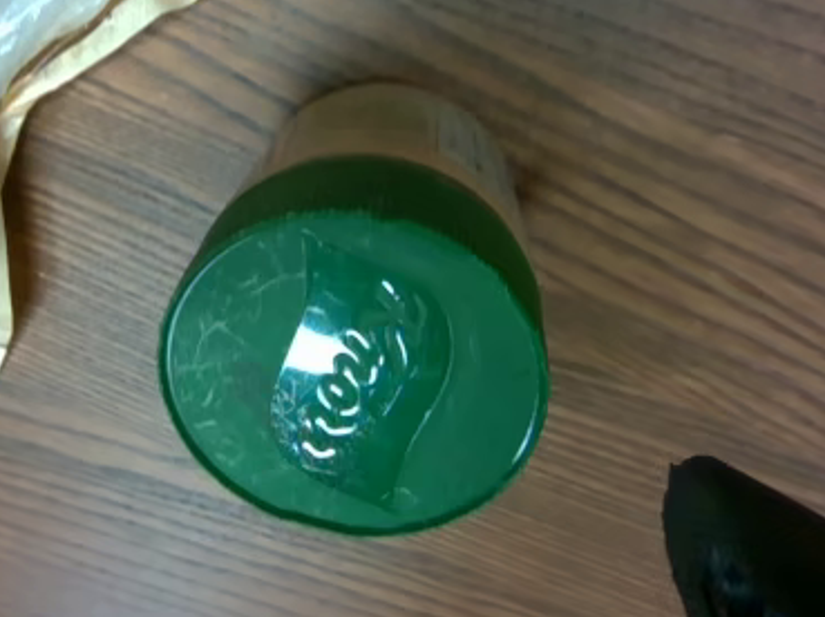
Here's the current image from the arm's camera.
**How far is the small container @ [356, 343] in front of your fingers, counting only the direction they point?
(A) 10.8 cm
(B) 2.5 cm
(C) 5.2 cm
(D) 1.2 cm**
B

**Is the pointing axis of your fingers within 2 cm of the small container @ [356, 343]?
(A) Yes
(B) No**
A

